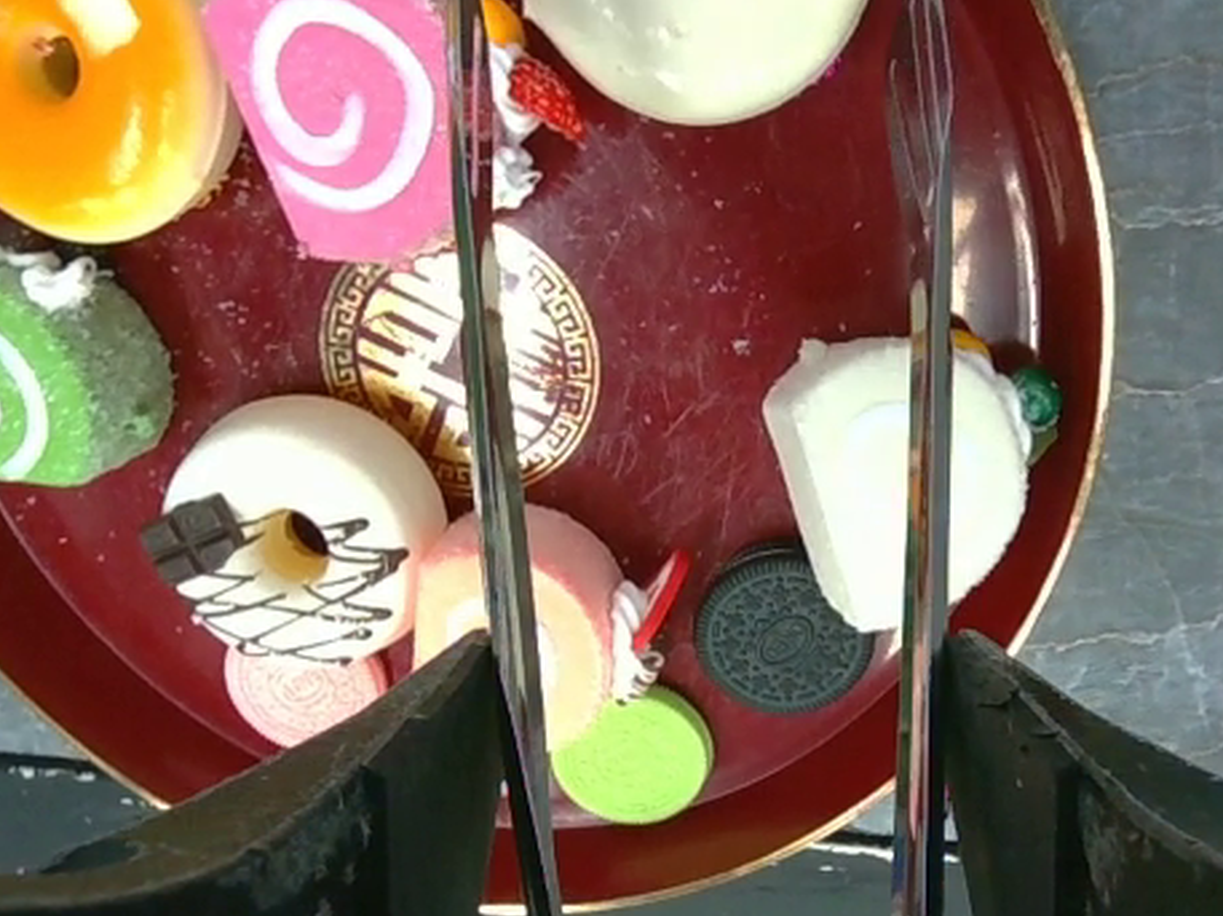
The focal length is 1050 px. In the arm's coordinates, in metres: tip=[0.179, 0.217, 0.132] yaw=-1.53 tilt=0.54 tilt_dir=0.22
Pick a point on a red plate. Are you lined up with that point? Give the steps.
Red plate: pixel (691, 250)
Spot straight below the gripper: (769, 459)
Error right in the image ≈ -0.019 m
Error up in the image ≈ 0.046 m
Image right, in the arm's axes = (cos(yaw), sin(yaw)) = (cos(-1.53), sin(-1.53)) = (0.041, -0.999)
Image up, in the arm's axes = (-sin(yaw), cos(yaw)) = (0.999, 0.041)
Move = error right × image right + error up × image up = -0.019 × (0.041, -0.999) + 0.046 × (0.999, 0.041) = (0.045, 0.021) m
New position = tip + move = (0.179, 0.217) + (0.045, 0.021) = (0.224, 0.238) m
Distance to move = √(0.045² + 0.021²) = 0.050 m
Lined up (within 0.02 m)? 0.050 ≥ 0.02, so no
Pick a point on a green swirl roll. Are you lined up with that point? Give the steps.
Green swirl roll: pixel (25, 368)
Spot straight below the gripper: (769, 459)
Error right in the image ≈ -0.165 m
Error up in the image ≈ 0.024 m
Image right, in the arm's axes = (cos(yaw), sin(yaw)) = (cos(-1.53), sin(-1.53)) = (0.041, -0.999)
Image up, in the arm's axes = (-sin(yaw), cos(yaw)) = (0.999, 0.041)
Move = error right × image right + error up × image up = -0.165 × (0.041, -0.999) + 0.024 × (0.999, 0.041) = (0.017, 0.166) m
New position = tip + move = (0.179, 0.217) + (0.017, 0.166) = (0.196, 0.383) m
Distance to move = √(0.017² + 0.166²) = 0.167 m
Lined up (within 0.02 m)? 0.167 ≥ 0.02, so no
